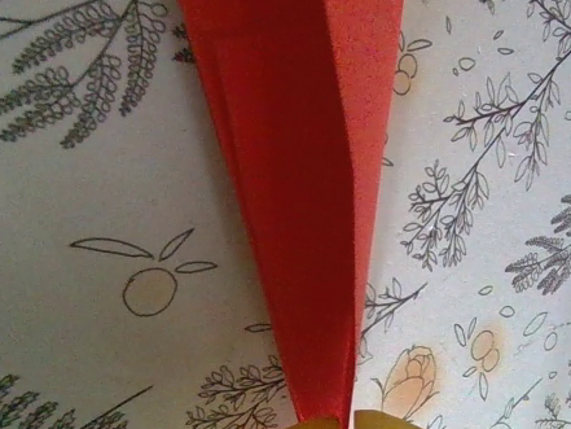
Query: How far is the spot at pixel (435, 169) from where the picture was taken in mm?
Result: Close to 111 mm.
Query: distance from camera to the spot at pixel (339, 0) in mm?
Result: 88 mm, roughly.
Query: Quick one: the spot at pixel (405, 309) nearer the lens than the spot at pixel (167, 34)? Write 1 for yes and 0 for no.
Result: 0
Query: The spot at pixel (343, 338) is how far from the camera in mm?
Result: Its depth is about 97 mm.
